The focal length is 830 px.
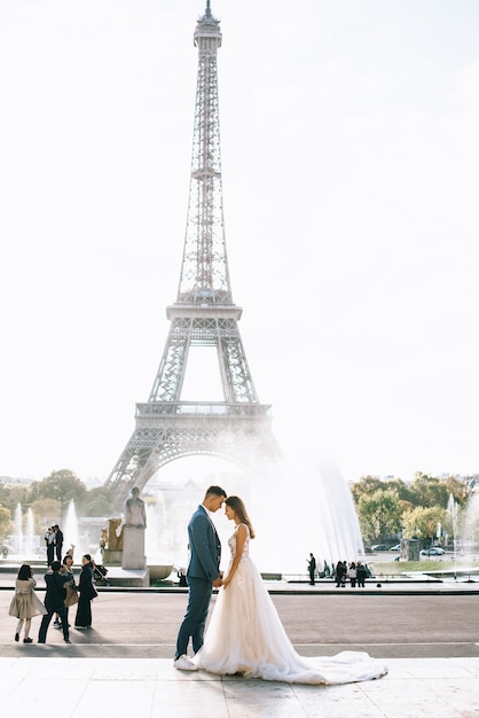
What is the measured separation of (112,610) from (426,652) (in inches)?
315

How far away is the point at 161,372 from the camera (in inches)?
2923

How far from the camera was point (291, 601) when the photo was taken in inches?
837

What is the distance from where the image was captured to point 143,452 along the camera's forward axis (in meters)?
70.6

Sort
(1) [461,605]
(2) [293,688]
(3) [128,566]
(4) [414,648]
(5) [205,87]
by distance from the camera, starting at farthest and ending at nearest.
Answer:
(5) [205,87]
(3) [128,566]
(1) [461,605]
(4) [414,648]
(2) [293,688]

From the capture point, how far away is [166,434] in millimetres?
71375

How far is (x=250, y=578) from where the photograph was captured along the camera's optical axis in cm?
985

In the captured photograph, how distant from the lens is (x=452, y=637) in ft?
44.8

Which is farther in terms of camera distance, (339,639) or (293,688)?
(339,639)

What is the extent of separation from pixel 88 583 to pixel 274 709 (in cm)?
746

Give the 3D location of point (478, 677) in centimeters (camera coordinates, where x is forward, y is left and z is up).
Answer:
(930, -267, -356)

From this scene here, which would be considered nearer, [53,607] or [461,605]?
[53,607]

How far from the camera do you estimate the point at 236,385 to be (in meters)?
74.3

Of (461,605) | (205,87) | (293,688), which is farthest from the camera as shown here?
(205,87)

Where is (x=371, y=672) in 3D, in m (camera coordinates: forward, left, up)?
(9.36, -1.49, -3.53)

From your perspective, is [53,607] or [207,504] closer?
[207,504]

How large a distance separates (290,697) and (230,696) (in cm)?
60

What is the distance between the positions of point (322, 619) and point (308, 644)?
3651 mm

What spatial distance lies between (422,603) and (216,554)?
39.7 ft

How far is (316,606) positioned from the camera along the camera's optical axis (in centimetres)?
1975

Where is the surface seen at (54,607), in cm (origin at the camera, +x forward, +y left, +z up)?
(1297, 289, -387)

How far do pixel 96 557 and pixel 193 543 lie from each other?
142 feet

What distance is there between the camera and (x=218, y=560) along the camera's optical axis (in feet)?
33.5
